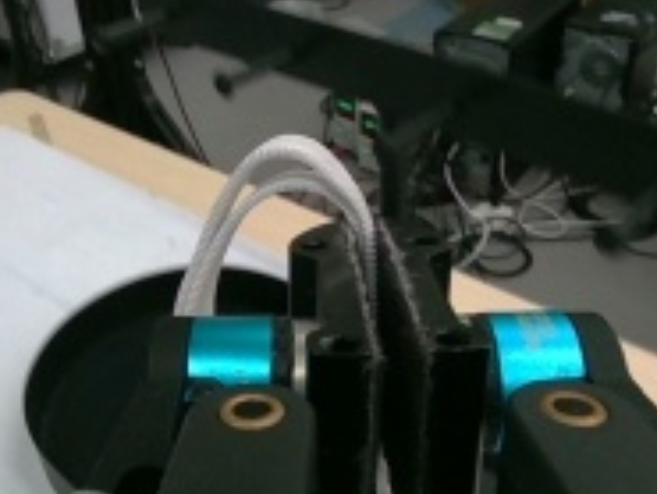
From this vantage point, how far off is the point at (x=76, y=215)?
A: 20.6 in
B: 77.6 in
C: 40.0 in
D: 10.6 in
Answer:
A
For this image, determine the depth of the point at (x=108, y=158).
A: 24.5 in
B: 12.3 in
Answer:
A
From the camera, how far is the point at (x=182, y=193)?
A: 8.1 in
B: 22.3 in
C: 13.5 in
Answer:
B
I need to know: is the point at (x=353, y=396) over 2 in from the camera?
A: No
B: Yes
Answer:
B
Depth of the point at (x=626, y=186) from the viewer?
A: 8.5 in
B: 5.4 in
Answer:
A
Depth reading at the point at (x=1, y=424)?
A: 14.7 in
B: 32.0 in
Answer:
A
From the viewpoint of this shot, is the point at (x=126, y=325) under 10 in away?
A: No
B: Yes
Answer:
A
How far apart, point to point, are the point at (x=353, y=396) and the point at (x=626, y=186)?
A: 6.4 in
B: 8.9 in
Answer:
A
